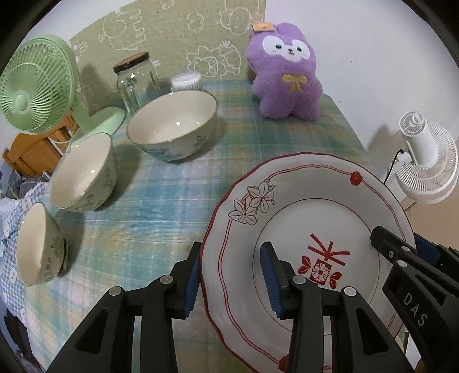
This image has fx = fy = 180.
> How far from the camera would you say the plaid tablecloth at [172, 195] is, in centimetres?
21.7
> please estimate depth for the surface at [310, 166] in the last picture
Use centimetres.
13.4
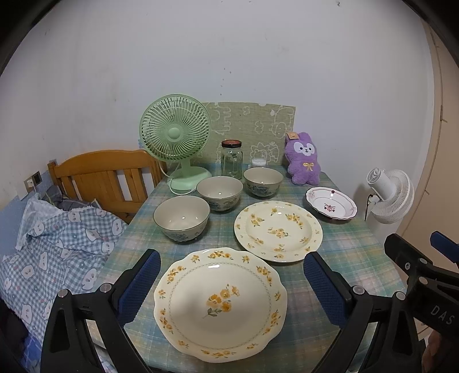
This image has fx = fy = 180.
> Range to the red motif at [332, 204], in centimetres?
50.5
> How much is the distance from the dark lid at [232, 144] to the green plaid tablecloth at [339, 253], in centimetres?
46.3
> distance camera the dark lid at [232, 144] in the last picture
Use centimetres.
57.7
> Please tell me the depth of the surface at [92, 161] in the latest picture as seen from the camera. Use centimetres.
70.6
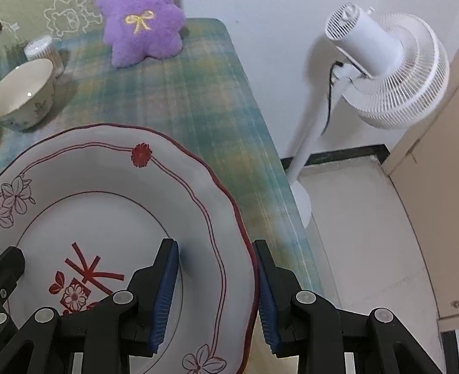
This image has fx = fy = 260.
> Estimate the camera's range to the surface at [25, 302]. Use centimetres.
10.7
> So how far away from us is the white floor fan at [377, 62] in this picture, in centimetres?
41.9
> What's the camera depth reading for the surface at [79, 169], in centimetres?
13.5
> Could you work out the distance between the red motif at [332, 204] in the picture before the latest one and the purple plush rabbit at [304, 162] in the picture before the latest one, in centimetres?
18.8
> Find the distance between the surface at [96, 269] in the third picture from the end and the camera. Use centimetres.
16.8
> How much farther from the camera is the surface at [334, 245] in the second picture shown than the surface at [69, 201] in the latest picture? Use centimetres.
23.1
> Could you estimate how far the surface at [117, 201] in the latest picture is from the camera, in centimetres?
13.7
